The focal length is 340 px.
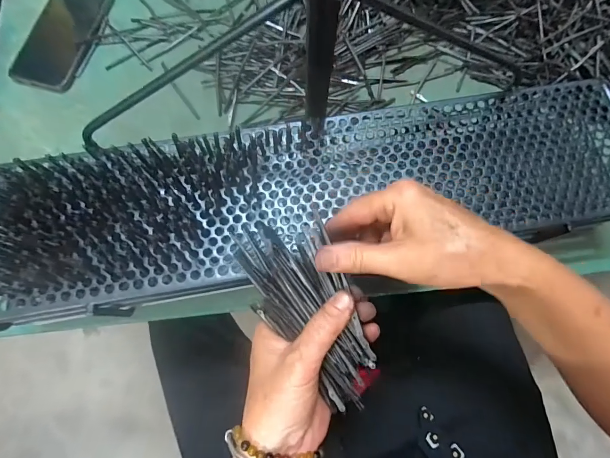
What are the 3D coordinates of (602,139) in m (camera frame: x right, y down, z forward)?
(0.294, -0.089, 0.329)

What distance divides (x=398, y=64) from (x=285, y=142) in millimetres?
232

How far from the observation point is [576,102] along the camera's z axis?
13.21 inches

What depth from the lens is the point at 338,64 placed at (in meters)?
0.431

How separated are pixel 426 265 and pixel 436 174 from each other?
0.438 ft

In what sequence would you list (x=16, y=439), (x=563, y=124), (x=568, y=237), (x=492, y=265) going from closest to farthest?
(x=492, y=265), (x=563, y=124), (x=568, y=237), (x=16, y=439)

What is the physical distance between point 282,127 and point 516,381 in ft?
1.319

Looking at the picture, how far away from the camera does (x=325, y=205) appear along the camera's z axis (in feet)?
1.025

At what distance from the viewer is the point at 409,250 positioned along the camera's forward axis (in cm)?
22.2

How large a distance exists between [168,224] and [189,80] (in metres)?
0.229

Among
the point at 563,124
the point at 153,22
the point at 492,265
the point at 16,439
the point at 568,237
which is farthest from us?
the point at 16,439

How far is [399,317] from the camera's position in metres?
0.454

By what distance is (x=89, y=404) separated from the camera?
911mm

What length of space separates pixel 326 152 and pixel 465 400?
1.090ft

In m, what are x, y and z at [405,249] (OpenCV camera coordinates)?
(0.066, 0.012, 0.223)

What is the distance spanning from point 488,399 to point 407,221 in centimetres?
31.3

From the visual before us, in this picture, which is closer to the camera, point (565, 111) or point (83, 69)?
point (565, 111)

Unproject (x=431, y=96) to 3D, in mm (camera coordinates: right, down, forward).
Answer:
(163, -171, 430)

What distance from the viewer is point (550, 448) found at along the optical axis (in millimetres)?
401

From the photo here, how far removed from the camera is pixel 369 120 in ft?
1.085

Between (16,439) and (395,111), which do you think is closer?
(395,111)

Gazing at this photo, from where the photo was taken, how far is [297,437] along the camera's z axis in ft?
0.753
